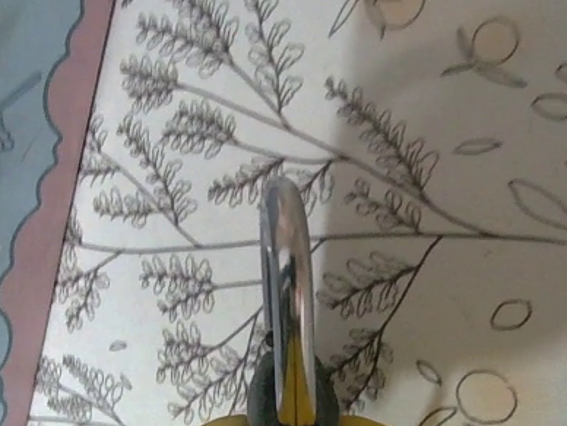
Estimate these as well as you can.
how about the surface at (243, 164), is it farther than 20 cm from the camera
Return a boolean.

false

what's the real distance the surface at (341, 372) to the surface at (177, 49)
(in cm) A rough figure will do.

approximately 7 cm

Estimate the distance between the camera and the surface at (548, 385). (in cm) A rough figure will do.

approximately 8 cm

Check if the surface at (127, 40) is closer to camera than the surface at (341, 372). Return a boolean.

false

